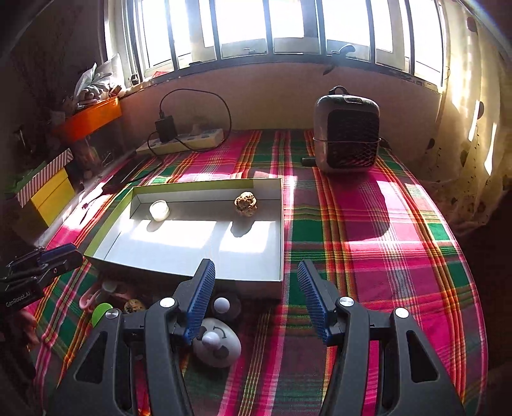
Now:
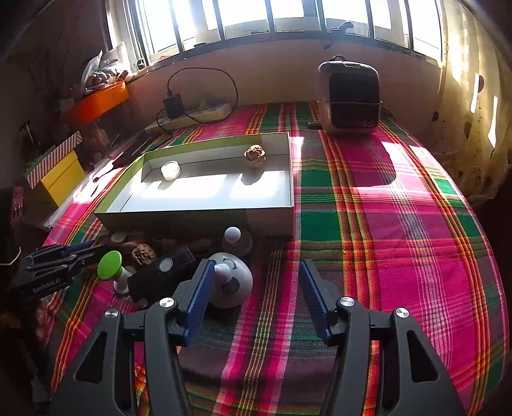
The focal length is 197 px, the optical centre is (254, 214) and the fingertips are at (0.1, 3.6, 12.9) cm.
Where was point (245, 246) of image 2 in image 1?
[234, 312]
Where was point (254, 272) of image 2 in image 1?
[242, 339]
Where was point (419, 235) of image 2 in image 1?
[406, 293]
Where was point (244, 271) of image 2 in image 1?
[233, 339]
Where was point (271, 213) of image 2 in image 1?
[260, 284]
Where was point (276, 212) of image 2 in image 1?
[265, 284]
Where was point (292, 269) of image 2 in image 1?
[278, 334]
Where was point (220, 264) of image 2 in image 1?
[211, 333]
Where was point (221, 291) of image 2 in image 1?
[212, 355]
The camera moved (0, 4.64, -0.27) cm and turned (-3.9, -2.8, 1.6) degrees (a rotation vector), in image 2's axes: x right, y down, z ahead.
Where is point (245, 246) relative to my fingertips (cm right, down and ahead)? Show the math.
Same point in image 1: (234, 312)
Lens distortion: too large to triangulate
Depth: about 16.1 cm
Right of the camera = (x - centre x) * depth / focal length = (245 - 254) * 16.1 / 197 = -0.7 cm
Down from the camera = (y - centre y) * depth / focal length = (246 - 214) * 16.1 / 197 = 2.6 cm
Offset = (right, down, depth) - fingertips = (-0.7, 2.6, 16.1) - (0.1, 3.6, 12.9) = (-0.8, -1.0, 3.2) cm
If I closed now, would that point be between the fingertips? no
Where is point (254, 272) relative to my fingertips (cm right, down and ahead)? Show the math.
Same point in image 1: (242, 339)
Lens distortion: too large to triangulate
Depth: about 15.5 cm
Right of the camera = (x - centre x) * depth / focal length = (254 - 254) * 15.5 / 197 = 0.0 cm
Down from the camera = (y - centre y) * depth / focal length = (272 - 214) * 15.5 / 197 = 4.6 cm
Offset = (right, down, depth) - fingertips = (0.0, 4.6, 15.5) - (0.1, 3.6, 12.9) = (-0.1, 1.0, 2.6) cm
If I closed now, would that point be between the fingertips? no
